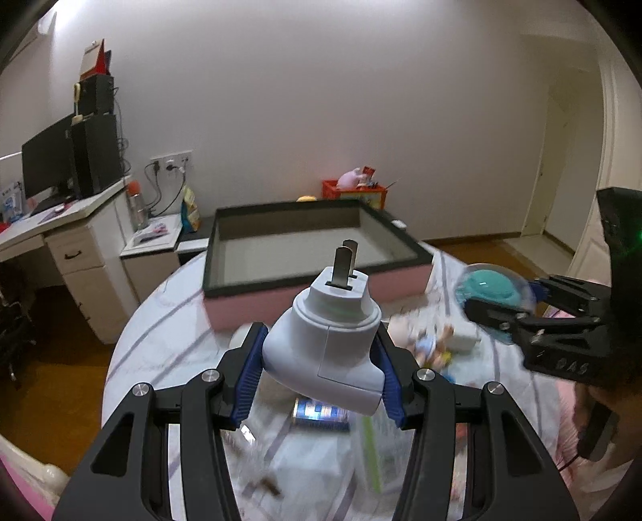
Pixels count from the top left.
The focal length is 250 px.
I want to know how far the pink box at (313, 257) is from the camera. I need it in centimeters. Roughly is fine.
38 cm
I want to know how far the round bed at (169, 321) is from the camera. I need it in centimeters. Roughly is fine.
25 cm
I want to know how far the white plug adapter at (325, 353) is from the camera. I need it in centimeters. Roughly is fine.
9 cm
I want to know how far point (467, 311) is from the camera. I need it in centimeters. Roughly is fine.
15 cm
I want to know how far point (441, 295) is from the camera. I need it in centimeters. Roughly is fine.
31 cm
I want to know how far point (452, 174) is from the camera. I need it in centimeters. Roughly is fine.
164 cm
